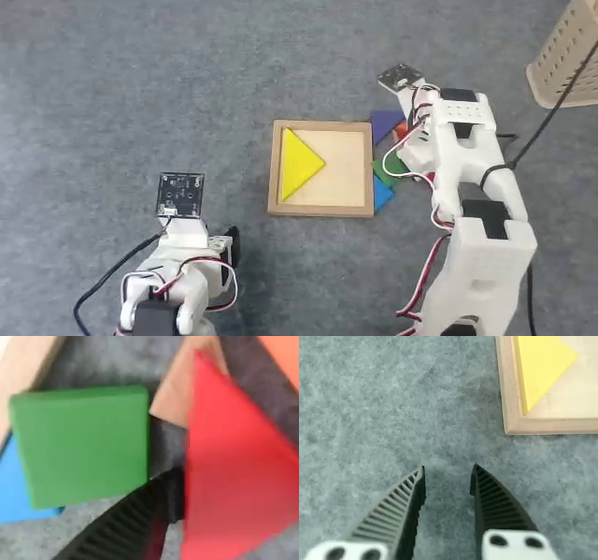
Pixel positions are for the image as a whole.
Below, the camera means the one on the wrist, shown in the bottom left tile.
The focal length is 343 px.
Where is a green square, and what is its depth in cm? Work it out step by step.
Location: (81, 442)
Edge pixels: (17, 452), (148, 442)
Apparent size = √((148 − 17)² + (452 − 442)²) = 131 px
Actual size ≈ 3.6 cm
Distance from the camera = focal length × actual size / apparent size = 343 × 3.6 / 131 = 9.4 cm
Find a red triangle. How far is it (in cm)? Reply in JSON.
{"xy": [240, 461], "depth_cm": 10.4}
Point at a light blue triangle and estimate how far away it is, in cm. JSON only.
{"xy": [1, 491], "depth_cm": 11.1}
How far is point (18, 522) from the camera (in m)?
0.127
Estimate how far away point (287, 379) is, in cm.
10.2
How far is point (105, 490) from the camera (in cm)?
10.9
